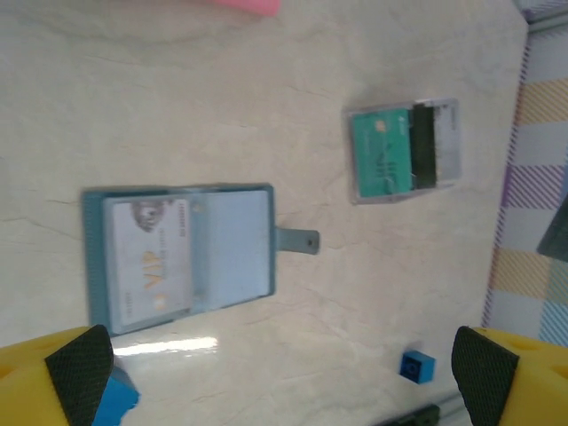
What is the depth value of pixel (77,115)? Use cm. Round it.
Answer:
Approximately 22 centimeters.
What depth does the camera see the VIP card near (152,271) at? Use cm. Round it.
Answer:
About 25 centimeters.
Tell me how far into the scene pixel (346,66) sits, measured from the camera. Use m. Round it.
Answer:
Estimated at 0.37 meters.
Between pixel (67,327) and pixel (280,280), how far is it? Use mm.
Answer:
My estimate is 182 millimeters.
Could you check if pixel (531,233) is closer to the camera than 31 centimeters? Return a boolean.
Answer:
false
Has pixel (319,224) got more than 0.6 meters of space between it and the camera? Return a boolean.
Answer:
false
